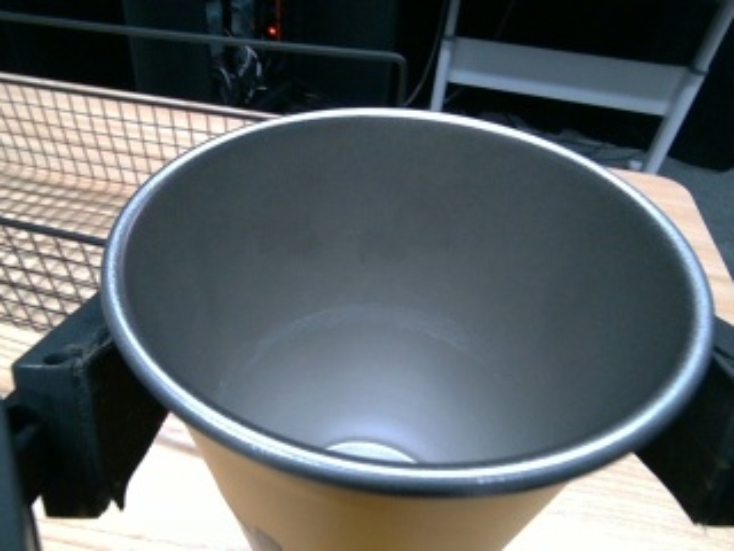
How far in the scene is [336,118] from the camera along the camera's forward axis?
0.318ft

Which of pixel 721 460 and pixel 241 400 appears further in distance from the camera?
pixel 241 400

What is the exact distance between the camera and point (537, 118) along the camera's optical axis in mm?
2053

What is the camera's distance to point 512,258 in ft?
0.335

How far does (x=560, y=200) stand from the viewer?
3.67 inches

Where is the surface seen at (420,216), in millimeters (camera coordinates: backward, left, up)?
(-112, -12, 13)

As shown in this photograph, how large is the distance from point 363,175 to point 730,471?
77 mm

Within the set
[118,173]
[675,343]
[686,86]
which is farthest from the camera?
[686,86]

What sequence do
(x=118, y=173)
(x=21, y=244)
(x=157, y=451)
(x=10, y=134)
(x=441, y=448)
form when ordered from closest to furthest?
(x=441, y=448)
(x=157, y=451)
(x=21, y=244)
(x=118, y=173)
(x=10, y=134)

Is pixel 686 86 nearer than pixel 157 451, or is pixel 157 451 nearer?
pixel 157 451

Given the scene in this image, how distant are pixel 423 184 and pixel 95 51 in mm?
1613

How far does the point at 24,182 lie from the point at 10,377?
0.656ft

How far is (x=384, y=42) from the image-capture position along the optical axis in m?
1.497

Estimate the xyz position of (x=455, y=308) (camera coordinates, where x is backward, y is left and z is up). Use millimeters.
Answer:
(-120, -21, -8)

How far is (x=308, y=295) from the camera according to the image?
119mm

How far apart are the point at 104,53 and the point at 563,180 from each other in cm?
164.7

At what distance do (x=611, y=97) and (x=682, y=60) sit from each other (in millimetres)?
319

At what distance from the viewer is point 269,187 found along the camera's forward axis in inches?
3.78

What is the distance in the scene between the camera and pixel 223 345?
9.8 centimetres

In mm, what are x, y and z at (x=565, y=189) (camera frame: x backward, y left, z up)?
(-92, -36, 16)

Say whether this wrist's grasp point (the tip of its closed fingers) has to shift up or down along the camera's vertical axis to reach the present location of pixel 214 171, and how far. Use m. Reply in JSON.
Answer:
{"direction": "up", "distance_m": 0.025}

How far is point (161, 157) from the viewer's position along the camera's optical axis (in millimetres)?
402

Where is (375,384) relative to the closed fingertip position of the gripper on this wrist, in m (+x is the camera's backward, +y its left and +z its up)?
(-0.022, 0.000, -0.023)

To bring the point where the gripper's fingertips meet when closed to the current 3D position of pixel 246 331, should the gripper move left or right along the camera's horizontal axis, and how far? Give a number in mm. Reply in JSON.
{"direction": "left", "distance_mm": 28}

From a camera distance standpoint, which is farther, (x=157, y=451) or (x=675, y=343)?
(x=157, y=451)

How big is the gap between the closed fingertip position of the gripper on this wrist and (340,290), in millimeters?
13
